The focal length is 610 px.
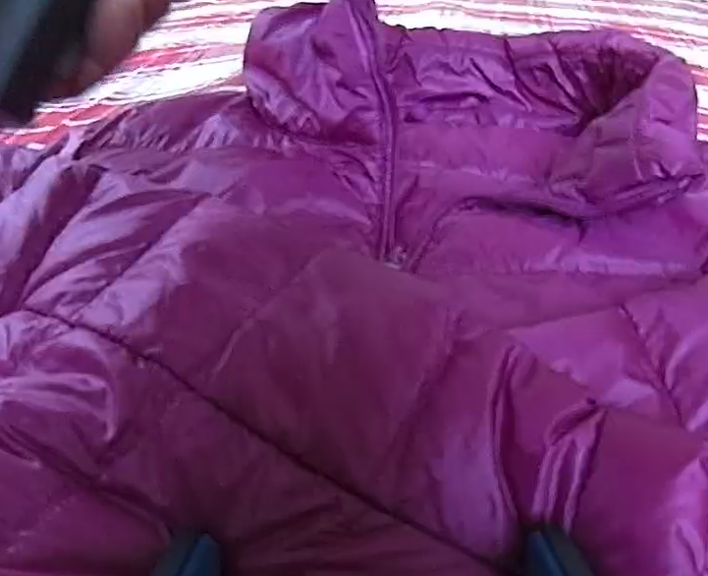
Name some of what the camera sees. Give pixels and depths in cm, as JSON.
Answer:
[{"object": "magenta puffer jacket", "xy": [384, 349], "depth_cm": 12.5}]

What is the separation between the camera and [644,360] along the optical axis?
0.13 metres

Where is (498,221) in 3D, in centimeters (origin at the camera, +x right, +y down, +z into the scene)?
(4.6, -2.2, 19.2)

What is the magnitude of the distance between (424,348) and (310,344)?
2.4cm

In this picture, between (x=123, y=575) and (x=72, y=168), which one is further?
(x=72, y=168)

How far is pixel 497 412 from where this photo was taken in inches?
4.46

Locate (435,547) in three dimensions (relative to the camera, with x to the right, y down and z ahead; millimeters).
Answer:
(15, 48, 104)

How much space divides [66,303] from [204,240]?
0.04 metres

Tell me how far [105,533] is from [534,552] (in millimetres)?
80

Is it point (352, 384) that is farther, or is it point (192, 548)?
point (352, 384)

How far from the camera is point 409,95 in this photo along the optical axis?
27.4cm

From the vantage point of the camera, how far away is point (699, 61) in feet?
1.58

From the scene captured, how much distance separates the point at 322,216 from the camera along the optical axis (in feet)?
0.67

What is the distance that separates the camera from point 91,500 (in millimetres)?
106

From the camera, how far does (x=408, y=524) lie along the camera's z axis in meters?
0.11

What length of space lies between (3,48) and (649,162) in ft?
0.57

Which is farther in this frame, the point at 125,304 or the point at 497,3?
the point at 497,3

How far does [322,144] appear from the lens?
0.23 m
